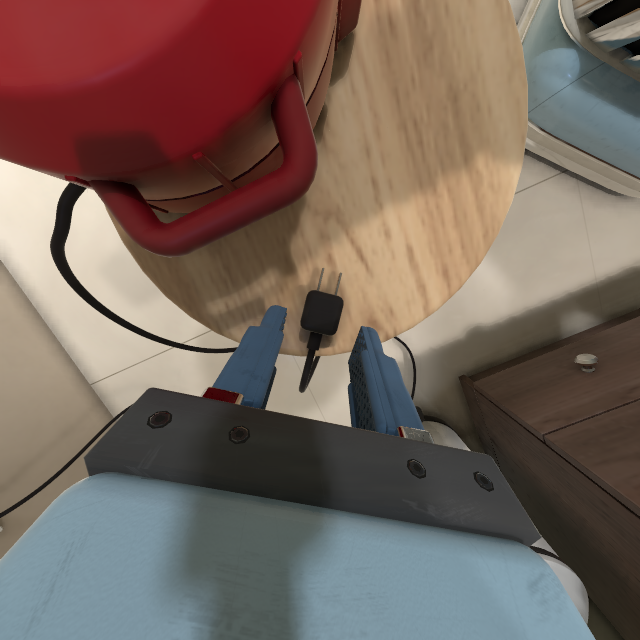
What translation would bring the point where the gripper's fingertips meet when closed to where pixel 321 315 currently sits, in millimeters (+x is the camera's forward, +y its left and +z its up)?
(9, -1, 13)

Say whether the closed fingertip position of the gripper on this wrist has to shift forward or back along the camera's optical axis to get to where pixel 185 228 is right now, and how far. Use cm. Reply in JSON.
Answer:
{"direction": "back", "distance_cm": 5.5}

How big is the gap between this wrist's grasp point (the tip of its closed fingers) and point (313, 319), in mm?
14

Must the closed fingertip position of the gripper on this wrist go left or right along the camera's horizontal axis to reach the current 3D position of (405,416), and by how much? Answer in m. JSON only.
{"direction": "right", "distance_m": 0.031}

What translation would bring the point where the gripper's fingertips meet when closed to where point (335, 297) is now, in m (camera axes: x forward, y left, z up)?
(0.010, -0.011, 0.025)

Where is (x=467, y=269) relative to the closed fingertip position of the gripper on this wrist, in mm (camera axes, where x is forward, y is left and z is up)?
(25, -107, 47)

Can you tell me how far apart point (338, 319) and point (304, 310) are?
0.92 inches

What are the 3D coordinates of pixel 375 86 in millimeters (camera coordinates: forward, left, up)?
(155, -35, 147)

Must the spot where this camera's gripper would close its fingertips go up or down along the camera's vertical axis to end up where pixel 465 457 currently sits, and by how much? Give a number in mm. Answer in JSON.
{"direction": "down", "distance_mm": 27}

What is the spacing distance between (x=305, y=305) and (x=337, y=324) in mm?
25

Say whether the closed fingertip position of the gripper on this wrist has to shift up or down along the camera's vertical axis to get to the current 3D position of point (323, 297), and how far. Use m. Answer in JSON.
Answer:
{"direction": "up", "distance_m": 0.025}

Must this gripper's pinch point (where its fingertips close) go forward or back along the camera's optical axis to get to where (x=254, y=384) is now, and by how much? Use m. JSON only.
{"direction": "back", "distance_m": 0.068}

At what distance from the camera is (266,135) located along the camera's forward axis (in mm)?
105

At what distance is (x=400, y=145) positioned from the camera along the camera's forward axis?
16.3 cm

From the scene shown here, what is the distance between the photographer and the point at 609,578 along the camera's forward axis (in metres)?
0.410

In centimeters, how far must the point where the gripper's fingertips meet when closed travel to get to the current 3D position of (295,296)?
4.4

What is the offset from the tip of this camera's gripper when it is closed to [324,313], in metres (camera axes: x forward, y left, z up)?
(0.009, -0.003, 0.014)

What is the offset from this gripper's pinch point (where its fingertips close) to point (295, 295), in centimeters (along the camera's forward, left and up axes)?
(2.9, 1.8, 2.8)

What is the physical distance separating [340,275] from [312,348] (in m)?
0.053

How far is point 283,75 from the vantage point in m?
0.085
